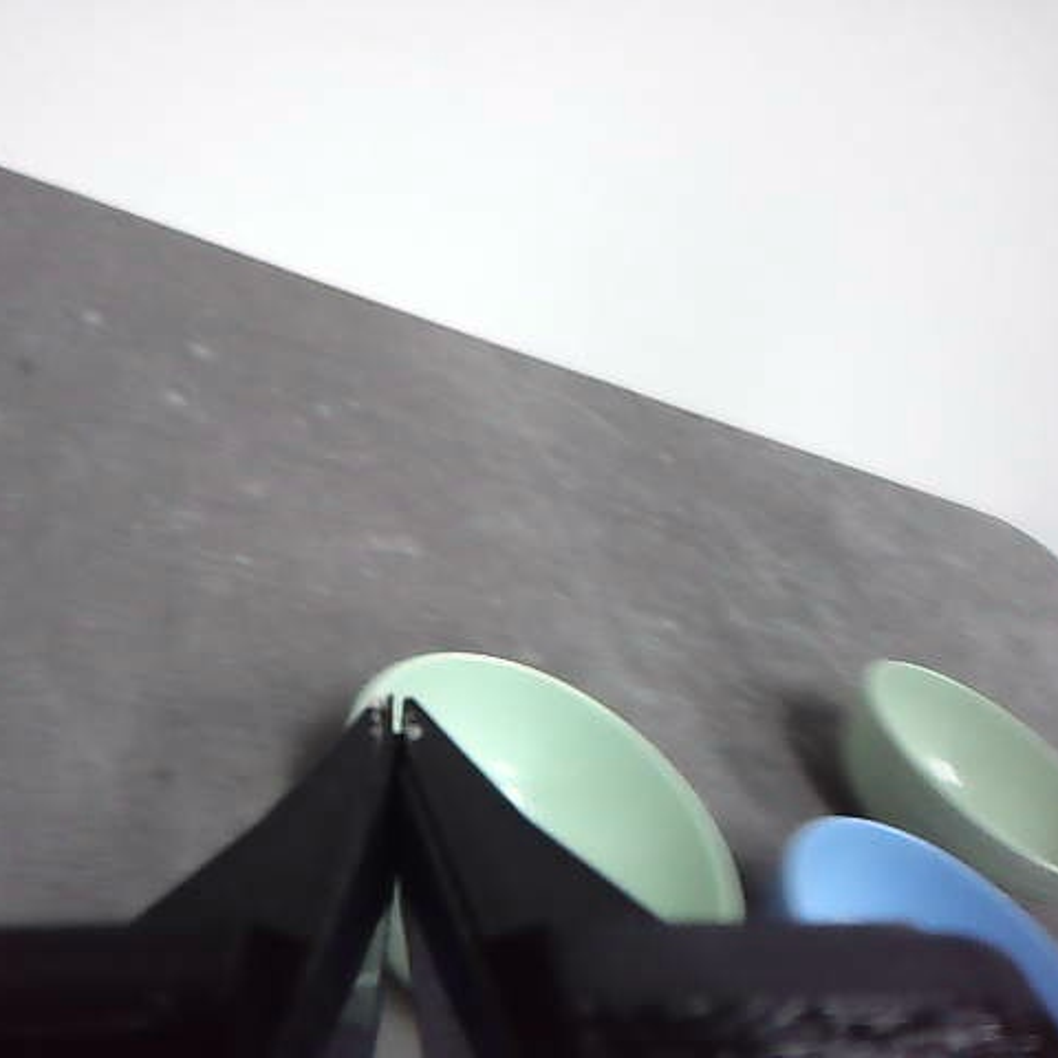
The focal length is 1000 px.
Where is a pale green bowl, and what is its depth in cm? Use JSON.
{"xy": [576, 794], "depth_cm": 37.6}
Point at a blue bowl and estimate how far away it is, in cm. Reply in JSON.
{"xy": [920, 904], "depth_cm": 40.1}
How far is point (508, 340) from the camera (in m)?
0.862
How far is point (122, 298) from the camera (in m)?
0.617
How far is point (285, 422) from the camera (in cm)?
57.9
